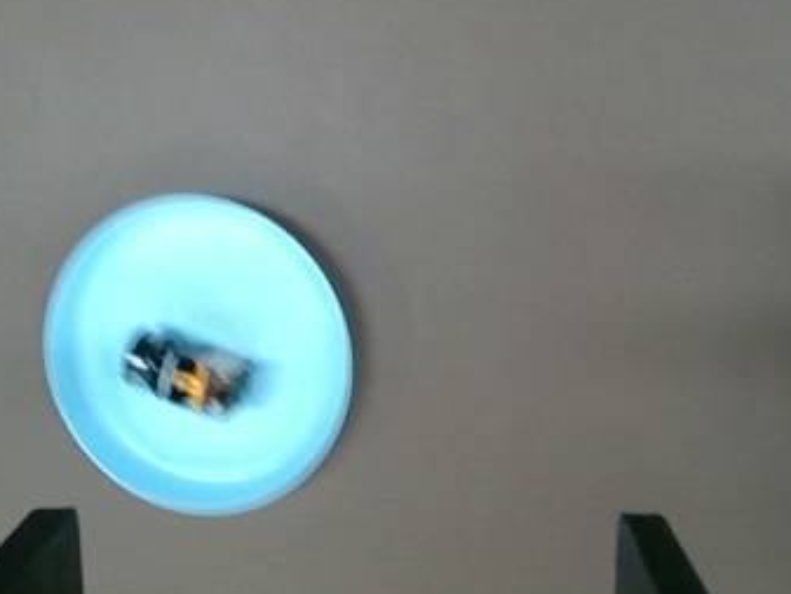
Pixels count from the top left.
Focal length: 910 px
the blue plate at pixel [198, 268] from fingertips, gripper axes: left: 4.4 inches, up: 0.0 inches, forward: 14.5 inches
